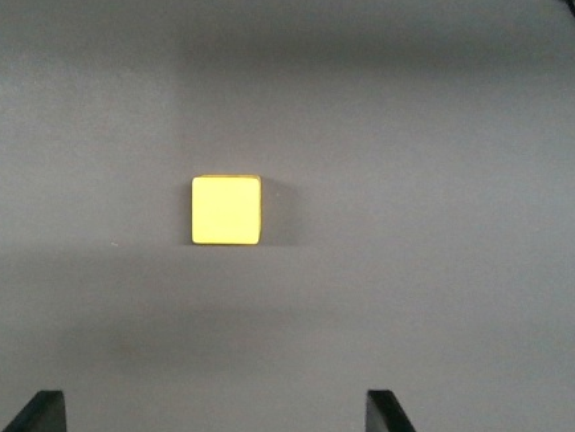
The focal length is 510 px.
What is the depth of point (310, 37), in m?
0.411
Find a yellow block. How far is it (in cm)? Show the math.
Pixel: (225, 199)
Edges: (192, 210), (260, 210)
Apparent size = 260 - 192 = 68 px
Real size ≈ 5.0 cm
Distance from the camera = focal length · real size / apparent size = 510 · 5.0 / 68 = 37.5 cm
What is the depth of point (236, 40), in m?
0.414
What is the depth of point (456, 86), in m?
0.410
